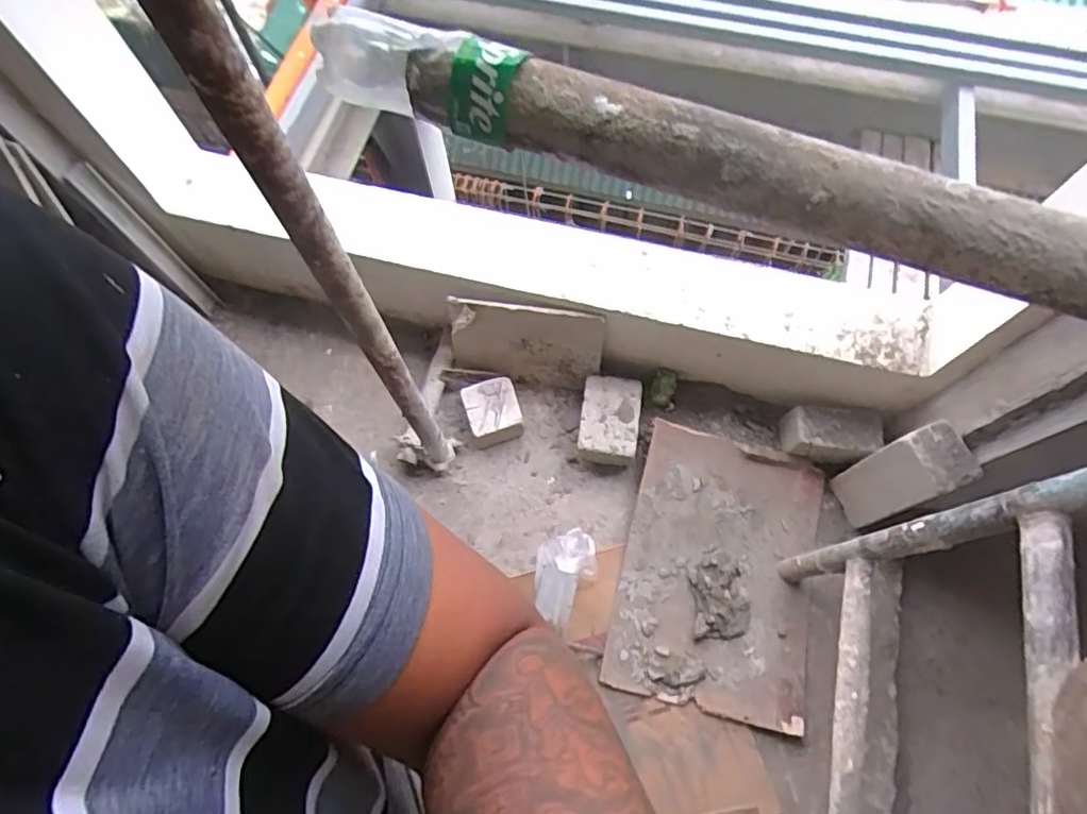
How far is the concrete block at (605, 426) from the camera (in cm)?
152.8
